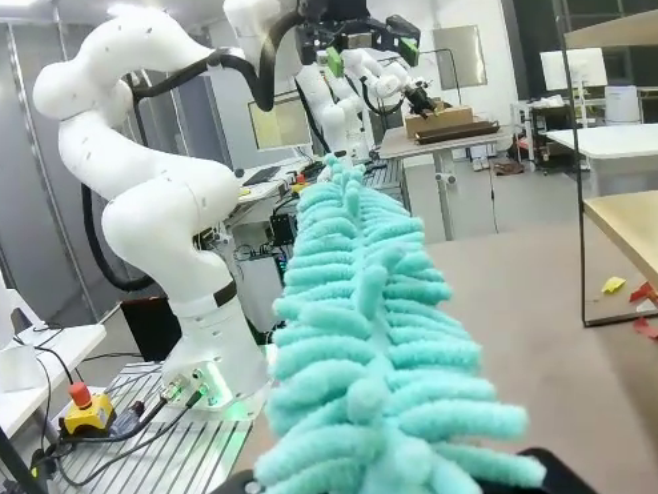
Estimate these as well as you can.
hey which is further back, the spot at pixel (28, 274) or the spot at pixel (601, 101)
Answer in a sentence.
Comparing the spot at pixel (28, 274) with the spot at pixel (601, 101), the object at greater depth is the spot at pixel (601, 101).
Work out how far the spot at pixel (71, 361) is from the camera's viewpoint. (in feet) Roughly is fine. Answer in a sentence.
Seen from the camera, the spot at pixel (71, 361) lies at a depth of 3 ft.
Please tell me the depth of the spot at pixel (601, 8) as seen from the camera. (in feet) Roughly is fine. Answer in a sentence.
From the lens, the spot at pixel (601, 8) is about 17 ft away.
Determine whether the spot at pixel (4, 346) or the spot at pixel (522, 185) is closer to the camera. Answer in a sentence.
The spot at pixel (4, 346) and the spot at pixel (522, 185) differ in depth, and the closer of them is the spot at pixel (4, 346).
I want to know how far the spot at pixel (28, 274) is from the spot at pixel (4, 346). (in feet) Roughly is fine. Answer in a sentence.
The actual distance between the spot at pixel (28, 274) and the spot at pixel (4, 346) is close to 10 ft.
